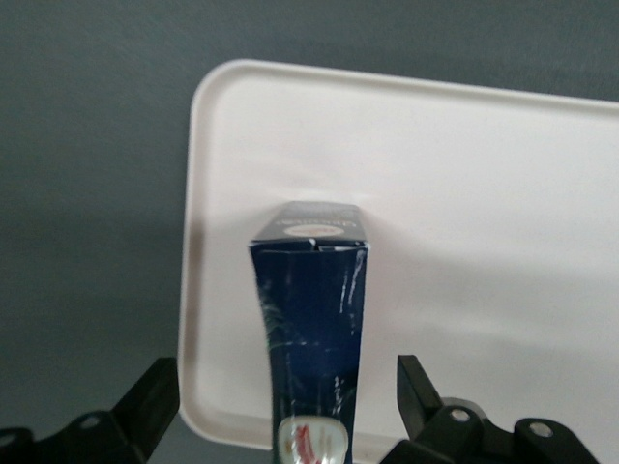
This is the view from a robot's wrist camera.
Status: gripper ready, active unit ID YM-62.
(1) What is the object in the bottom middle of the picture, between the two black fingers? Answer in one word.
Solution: Box
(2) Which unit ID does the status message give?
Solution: YM-62
(3) what is distance of the cookie box near (309, 309) to the camera
[millimeters]
Solution: 124 millimetres
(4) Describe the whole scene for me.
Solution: A narrow dark blue box with worn edges and a pale oval label stands in front of or on a white tray with rounded corners. The tray rests on a plain dark grey-green surface. Two black gripper fingers reach in from the bottom left and bottom right.
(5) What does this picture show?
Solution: It shows a dark blue box over a white tray on a grey surface, with black gripper fingers at the lower edges.
